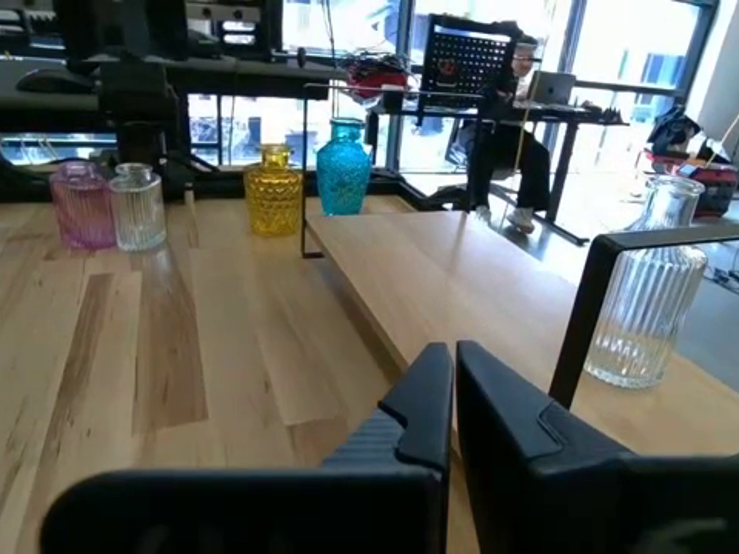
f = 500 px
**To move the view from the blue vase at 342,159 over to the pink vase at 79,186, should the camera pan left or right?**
Left

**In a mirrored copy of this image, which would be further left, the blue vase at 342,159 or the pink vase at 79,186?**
The blue vase

